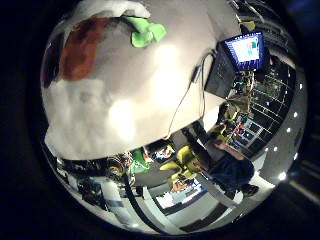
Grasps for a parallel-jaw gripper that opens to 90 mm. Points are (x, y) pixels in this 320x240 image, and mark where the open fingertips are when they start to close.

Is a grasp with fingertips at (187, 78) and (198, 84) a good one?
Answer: Yes

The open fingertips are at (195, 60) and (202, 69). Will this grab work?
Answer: No

